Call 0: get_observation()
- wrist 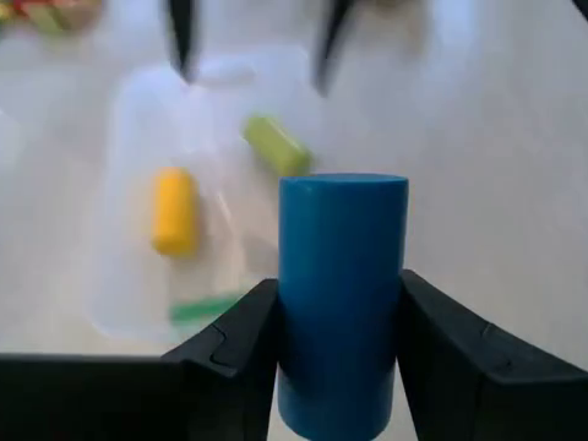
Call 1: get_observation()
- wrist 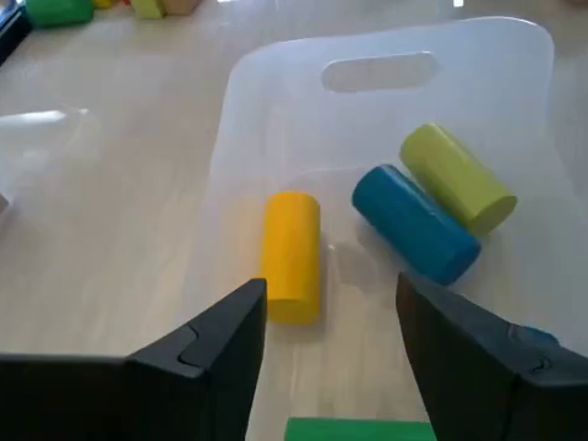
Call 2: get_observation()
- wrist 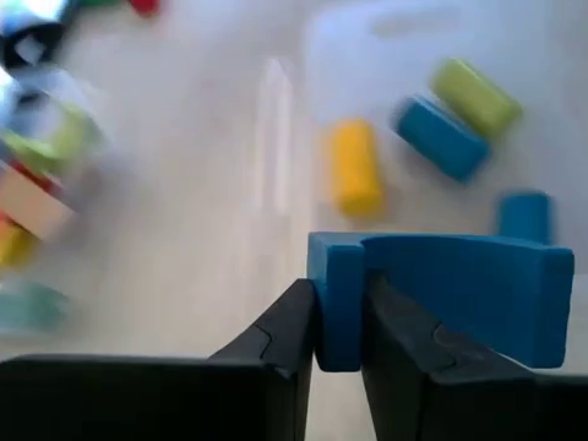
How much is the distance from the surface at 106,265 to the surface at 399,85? 10.6 inches.
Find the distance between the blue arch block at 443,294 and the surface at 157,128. 12.4 inches.
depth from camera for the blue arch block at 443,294 4.5 inches.
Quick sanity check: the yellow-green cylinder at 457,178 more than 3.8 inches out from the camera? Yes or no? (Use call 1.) Yes.
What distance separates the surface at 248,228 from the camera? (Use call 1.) 9.2 inches.
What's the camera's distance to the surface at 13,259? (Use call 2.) 11.5 inches.
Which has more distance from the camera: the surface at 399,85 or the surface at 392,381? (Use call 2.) The surface at 399,85.
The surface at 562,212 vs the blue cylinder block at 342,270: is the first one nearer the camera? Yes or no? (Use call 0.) No.
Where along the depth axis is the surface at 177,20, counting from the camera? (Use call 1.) 15.7 inches.
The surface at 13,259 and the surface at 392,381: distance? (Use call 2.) 12.6 inches.
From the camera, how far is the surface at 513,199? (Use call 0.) 11.4 inches.
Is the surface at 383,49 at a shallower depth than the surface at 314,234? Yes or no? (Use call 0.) No.
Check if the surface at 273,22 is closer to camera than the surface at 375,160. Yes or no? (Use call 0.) No.
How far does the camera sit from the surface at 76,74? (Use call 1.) 14.5 inches.
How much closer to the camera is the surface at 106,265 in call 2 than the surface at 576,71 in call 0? 1.9 inches.
